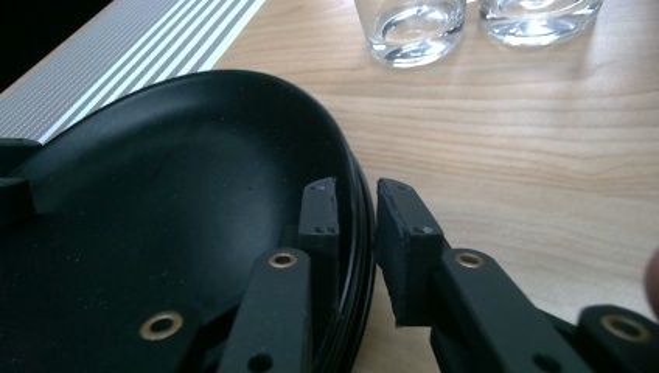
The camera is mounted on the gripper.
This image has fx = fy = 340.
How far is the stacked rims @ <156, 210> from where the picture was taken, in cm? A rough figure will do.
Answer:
about 18 cm
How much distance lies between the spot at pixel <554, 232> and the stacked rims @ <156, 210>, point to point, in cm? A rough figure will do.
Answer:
about 18 cm
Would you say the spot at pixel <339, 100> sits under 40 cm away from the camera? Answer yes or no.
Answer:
yes
